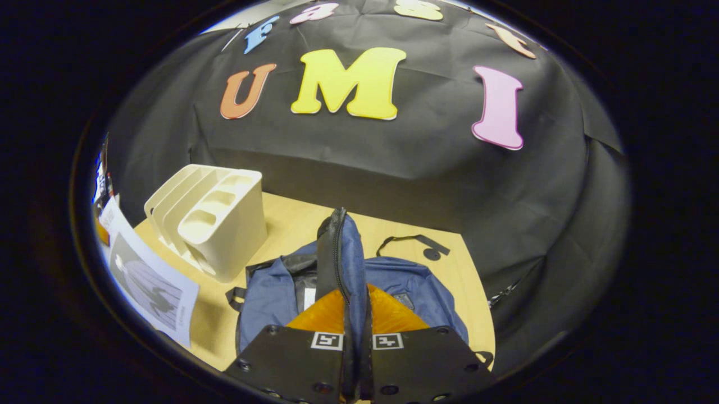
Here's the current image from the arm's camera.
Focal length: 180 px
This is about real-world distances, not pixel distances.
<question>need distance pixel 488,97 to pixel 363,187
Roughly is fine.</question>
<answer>55 centimeters</answer>
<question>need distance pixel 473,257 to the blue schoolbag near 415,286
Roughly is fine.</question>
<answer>46 centimeters</answer>
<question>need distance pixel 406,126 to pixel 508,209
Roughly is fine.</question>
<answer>47 centimeters</answer>
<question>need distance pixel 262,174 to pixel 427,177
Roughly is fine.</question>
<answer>63 centimeters</answer>
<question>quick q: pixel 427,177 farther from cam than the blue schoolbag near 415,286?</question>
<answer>yes</answer>
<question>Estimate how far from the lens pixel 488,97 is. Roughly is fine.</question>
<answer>33 centimeters</answer>
